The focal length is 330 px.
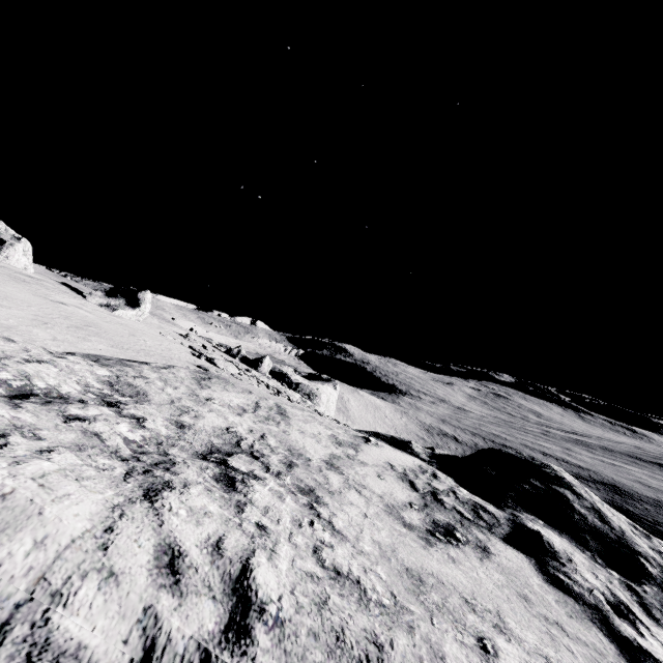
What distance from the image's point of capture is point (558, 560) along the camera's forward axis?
7602 mm

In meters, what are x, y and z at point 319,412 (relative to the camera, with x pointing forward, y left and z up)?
(31.58, 1.13, -7.75)

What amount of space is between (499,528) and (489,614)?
364 cm

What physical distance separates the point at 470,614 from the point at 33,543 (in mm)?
5624

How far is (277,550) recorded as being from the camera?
13.8ft

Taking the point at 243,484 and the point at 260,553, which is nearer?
the point at 260,553

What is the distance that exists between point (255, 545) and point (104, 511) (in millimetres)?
1757

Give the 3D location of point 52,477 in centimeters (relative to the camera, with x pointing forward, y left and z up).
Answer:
(322, 272, -142)

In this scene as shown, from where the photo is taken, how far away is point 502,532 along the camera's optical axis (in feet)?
26.8

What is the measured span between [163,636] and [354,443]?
8203mm

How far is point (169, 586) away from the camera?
309cm

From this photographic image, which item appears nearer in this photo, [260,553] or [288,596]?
[288,596]

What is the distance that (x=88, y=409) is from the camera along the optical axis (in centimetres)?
543

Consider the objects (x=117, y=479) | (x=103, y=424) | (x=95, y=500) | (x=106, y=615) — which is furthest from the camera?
(x=103, y=424)

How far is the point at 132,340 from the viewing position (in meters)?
15.7

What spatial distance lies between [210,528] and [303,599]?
132cm

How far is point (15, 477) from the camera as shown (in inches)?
118

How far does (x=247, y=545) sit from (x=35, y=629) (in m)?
1.97

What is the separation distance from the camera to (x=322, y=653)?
332cm

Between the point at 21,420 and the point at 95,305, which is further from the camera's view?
the point at 95,305

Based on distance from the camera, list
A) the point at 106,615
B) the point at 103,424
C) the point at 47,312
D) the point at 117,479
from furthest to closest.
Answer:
1. the point at 47,312
2. the point at 103,424
3. the point at 117,479
4. the point at 106,615

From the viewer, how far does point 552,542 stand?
8117mm

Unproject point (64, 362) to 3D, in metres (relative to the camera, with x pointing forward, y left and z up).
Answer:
(7.31, 5.88, -0.67)
